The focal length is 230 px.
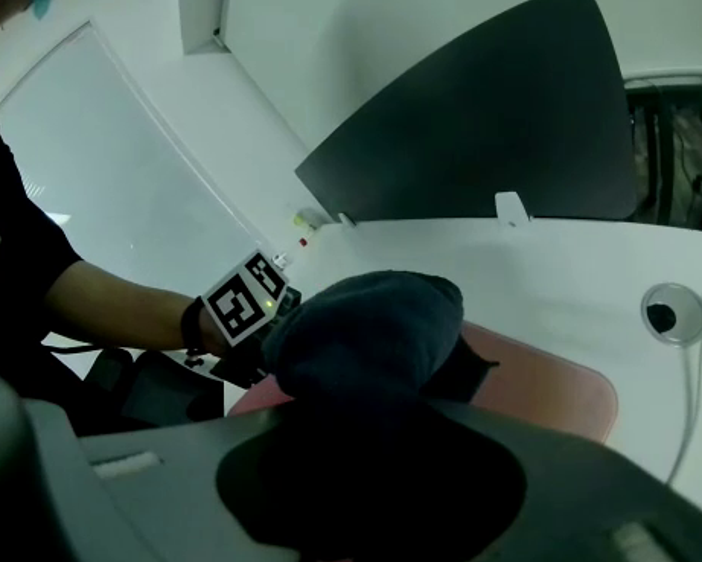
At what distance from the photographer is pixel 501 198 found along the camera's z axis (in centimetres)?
26.2

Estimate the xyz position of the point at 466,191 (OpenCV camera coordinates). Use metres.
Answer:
(0.175, -0.139, 0.311)

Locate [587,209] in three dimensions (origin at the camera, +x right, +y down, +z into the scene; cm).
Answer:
(26.4, -8.3, 17.5)

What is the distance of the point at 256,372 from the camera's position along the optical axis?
267mm

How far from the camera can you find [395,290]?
0.323ft

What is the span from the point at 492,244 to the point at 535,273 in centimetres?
8.6

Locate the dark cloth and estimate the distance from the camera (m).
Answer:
(361, 334), 0.085 m

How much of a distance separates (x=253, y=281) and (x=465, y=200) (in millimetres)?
324

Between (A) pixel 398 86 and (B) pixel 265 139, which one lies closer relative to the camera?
(A) pixel 398 86

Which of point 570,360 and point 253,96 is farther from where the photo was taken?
point 253,96

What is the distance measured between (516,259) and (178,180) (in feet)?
3.455

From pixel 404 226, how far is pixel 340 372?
0.462m

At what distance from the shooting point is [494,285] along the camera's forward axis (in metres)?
0.243

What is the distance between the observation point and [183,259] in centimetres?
82.4

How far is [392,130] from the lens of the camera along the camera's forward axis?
1.052 ft

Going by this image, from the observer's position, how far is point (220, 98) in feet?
2.274

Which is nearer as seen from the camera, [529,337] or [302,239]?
[529,337]

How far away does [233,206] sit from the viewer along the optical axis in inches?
33.04
